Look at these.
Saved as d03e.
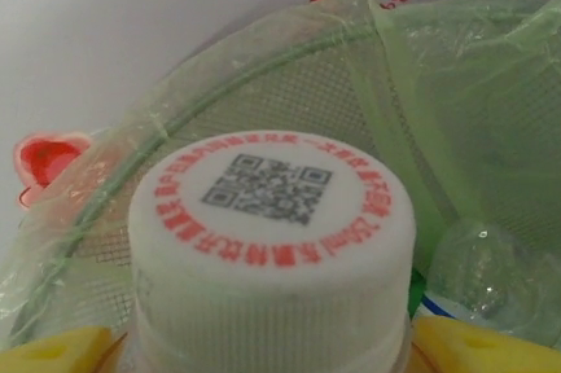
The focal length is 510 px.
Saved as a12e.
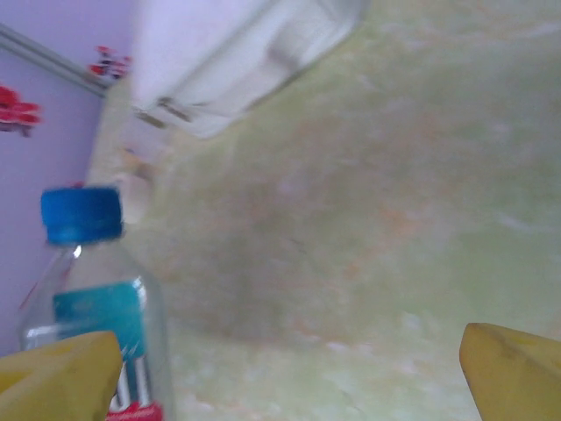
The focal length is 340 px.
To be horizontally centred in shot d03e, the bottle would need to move left.
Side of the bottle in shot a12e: left.
